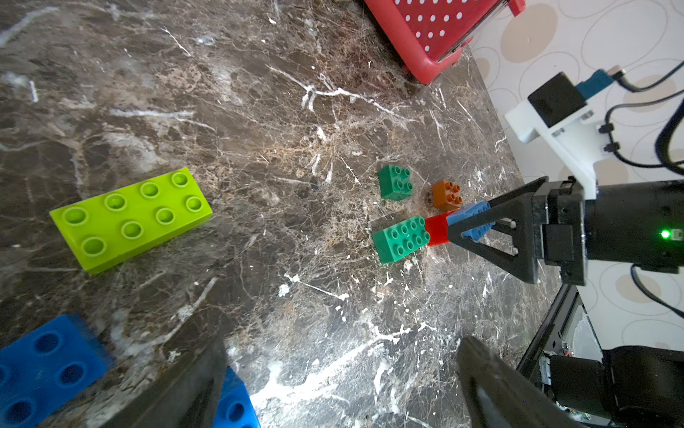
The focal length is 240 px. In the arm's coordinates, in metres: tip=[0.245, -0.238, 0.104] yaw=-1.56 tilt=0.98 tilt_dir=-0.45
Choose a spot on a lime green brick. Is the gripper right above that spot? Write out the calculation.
Lime green brick: at (115, 225)
Going straight down, the gripper lands at: (263, 333)
Gap right in the image ≈ -0.091 m
Gap up in the image ≈ 0.052 m
Image right, in the arm's axes = (cos(yaw), sin(yaw)) = (cos(-1.56), sin(-1.56)) = (0.011, -1.000)
Image up, in the arm's axes = (-sin(yaw), cos(yaw)) = (1.000, 0.011)
Move = gap right × image right + gap up × image up = -0.091 × (0.011, -1.000) + 0.052 × (1.000, 0.011) = (0.051, 0.092) m
Target = tip + move = (0.245, -0.238) + (0.051, 0.092) = (0.296, -0.146) m
Distance to move = √(0.051² + 0.092²) = 0.105 m
Lined up (within 0.02 m)? 0.105 ≥ 0.02, so no
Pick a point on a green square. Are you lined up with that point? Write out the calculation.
Green square: at (393, 176)
Going straight down, the gripper lands at: (263, 333)
Gap right in the image ≈ 0.121 m
Gap up in the image ≈ 0.144 m
Image right, in the arm's axes = (cos(yaw), sin(yaw)) = (cos(-1.56), sin(-1.56)) = (0.011, -1.000)
Image up, in the arm's axes = (-sin(yaw), cos(yaw)) = (1.000, 0.011)
Move = gap right × image right + gap up × image up = 0.121 × (0.011, -1.000) + 0.144 × (1.000, 0.011) = (0.145, -0.119) m
Target = tip + move = (0.245, -0.238) + (0.145, -0.119) = (0.390, -0.357) m
Distance to move = √(0.145² + (-0.119)²) = 0.188 m
Lined up (within 0.02 m)? 0.188 ≥ 0.02, so no
